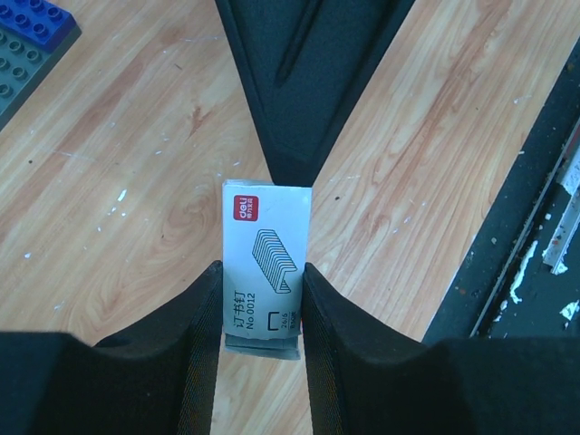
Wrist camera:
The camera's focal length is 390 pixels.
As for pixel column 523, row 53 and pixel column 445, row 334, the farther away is pixel column 523, row 53.
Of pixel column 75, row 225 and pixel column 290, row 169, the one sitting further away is pixel column 75, row 225.
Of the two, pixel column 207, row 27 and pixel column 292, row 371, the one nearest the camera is pixel column 292, row 371.
